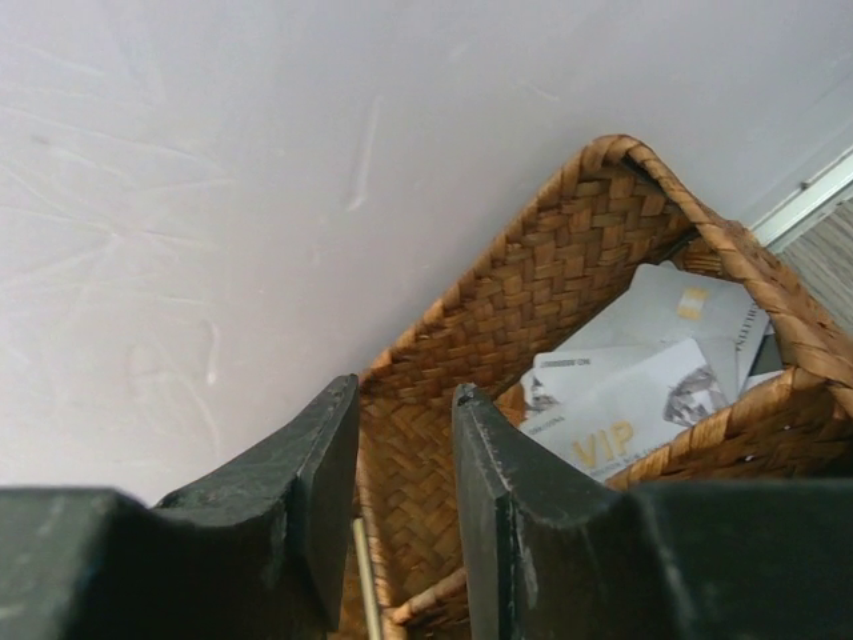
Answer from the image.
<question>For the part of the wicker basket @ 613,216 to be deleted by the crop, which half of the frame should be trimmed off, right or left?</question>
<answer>right</answer>
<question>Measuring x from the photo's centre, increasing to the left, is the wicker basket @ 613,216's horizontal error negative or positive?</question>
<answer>negative</answer>
